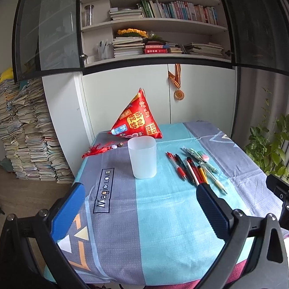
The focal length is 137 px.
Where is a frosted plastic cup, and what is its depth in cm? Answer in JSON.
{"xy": [142, 157], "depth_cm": 32.5}
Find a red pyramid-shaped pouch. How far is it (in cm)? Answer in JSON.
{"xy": [140, 119], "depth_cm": 49.8}
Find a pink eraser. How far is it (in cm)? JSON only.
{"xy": [205, 158], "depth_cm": 39.5}
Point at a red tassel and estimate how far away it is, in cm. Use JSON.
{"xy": [95, 151], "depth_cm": 49.2}
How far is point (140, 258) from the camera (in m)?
0.177
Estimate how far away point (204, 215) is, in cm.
23.9
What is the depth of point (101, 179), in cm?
36.7
